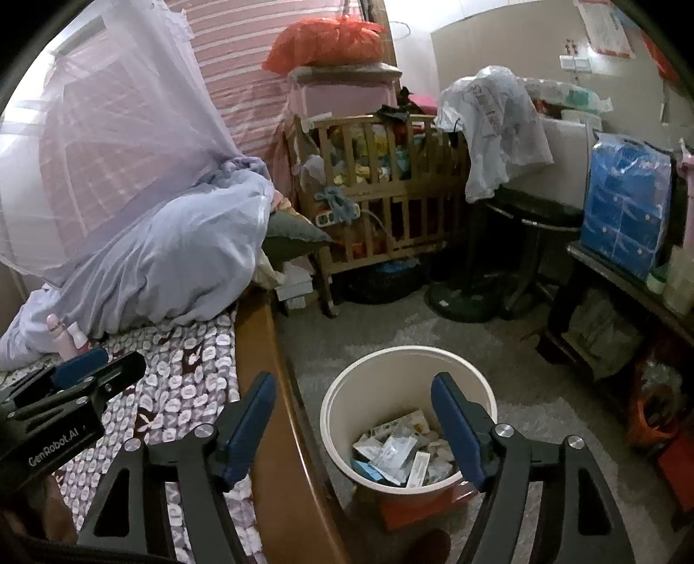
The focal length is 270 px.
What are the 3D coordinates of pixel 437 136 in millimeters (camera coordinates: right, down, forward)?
(368, -715, 913)

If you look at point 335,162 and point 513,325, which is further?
point 513,325

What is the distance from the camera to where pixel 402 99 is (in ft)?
3.85

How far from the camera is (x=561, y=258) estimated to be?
0.93 m

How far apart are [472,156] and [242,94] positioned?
4.276 ft

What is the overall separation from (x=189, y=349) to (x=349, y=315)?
838mm

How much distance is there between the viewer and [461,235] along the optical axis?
118.6 centimetres

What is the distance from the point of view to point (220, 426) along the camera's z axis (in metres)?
0.07

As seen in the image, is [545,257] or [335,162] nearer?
[335,162]

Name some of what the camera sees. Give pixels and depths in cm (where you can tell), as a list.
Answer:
- wooden crib (381,191): 98.0 cm
- blue pack (624,208)
- dark side table (607,269)
- red box (416,503)
- cream waste bin (338,403): 42.3 cm

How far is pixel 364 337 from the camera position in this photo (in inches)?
41.97

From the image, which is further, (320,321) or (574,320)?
(320,321)

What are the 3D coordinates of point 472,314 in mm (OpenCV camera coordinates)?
(508, 28, 1029)

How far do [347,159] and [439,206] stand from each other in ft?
1.52

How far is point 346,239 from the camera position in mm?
1066

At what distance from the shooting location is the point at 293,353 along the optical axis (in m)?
1.03

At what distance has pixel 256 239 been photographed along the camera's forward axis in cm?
45.0

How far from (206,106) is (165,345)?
559mm
